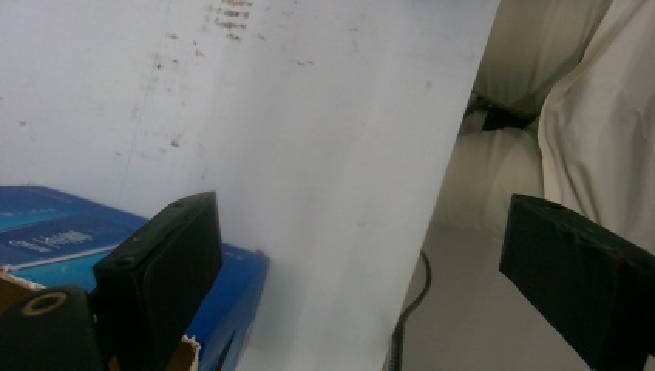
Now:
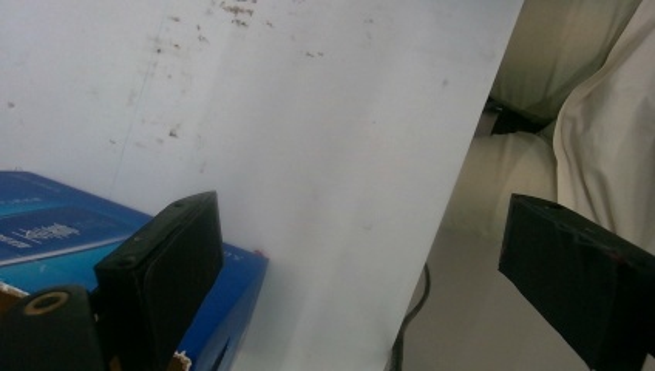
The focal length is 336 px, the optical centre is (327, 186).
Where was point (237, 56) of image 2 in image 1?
[232, 68]
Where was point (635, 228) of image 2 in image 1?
[618, 217]
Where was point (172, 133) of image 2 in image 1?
[174, 143]
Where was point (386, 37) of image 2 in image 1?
[372, 45]
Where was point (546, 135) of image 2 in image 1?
[532, 130]
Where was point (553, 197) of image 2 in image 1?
[540, 190]
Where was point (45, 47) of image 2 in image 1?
[53, 67]
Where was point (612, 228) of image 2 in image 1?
[597, 217]
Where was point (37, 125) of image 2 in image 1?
[47, 141]
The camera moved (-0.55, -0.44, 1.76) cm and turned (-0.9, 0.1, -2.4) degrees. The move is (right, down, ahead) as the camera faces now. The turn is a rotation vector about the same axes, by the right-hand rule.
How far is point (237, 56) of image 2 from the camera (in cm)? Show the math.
In image 1: (232, 68)
Lens distortion: small
With the camera's turn undone = (232, 68) rotated by (0.9, -0.1, 2.4) degrees = (236, 58)
Disparity in y = 58 - 56 = 2 px, too small to triangulate
Depth by eye ≈ 29.7 cm
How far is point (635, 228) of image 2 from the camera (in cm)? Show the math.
In image 1: (618, 217)
Lens distortion: small
With the camera's turn undone = (618, 217) rotated by (0.9, -0.1, 2.4) degrees = (615, 224)
Disparity in x = 615 - 635 = -20 px
Pixels from centre = 615 - 327 = 288 px
Depth = (focal length · move right - pixels from centre · move ahead) / disparity = (336 · (-0.55) - 288 · 1.76) / (-20) = (-184.8 - 506.88) / (-20) = -691.68 / (-20) = 34.6 cm
